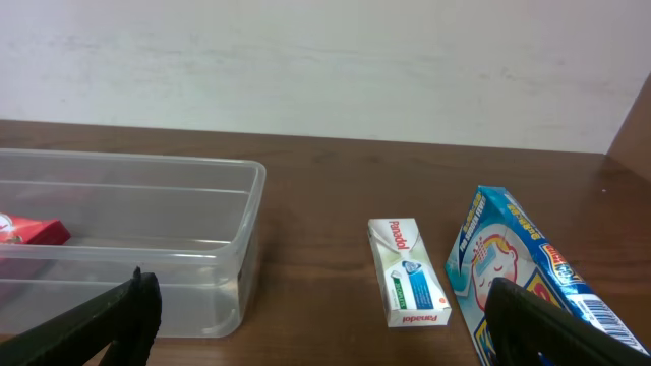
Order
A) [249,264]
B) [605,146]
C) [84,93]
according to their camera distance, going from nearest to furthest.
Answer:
1. [249,264]
2. [84,93]
3. [605,146]

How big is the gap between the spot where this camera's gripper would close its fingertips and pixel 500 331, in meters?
0.05

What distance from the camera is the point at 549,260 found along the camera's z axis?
0.21 meters

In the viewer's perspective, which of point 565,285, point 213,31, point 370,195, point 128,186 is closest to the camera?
point 565,285

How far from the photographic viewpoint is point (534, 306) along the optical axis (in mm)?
76

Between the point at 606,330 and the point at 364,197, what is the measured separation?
299 mm

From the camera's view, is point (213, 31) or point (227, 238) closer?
point (227, 238)

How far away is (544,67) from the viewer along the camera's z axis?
54.9 cm

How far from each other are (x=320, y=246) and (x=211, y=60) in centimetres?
37.8

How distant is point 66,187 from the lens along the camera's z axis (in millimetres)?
323

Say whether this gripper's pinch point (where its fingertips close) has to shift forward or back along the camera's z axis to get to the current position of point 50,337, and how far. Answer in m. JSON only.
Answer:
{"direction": "back", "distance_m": 0.035}

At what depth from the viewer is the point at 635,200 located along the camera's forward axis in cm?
48.1

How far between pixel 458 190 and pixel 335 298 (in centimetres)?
27.3

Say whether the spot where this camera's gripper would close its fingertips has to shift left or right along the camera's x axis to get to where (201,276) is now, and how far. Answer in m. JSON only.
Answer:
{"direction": "left", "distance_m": 0.081}

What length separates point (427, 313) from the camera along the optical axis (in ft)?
0.89

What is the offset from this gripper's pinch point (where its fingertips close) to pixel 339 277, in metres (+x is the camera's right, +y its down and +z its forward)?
(0.017, 0.059, 0.231)

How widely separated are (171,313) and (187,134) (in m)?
0.41

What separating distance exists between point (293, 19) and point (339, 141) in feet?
0.71

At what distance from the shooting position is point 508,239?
0.25 meters

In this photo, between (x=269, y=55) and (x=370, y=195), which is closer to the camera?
(x=370, y=195)

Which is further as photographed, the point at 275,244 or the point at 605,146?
the point at 605,146

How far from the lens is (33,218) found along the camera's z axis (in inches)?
13.40

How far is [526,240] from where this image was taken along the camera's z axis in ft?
0.76

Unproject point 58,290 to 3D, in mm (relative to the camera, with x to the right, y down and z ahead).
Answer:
(-186, 76, 230)

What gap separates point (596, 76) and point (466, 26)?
0.25 meters

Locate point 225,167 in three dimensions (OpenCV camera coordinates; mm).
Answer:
(-91, -13, 309)

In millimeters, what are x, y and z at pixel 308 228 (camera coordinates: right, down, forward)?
(-16, 55, 387)
